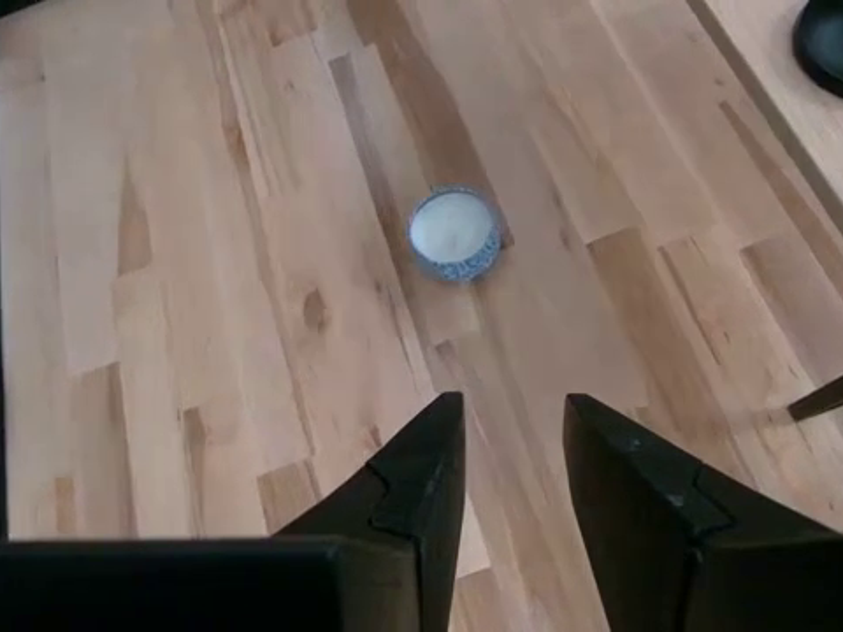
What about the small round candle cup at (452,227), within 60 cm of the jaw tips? yes
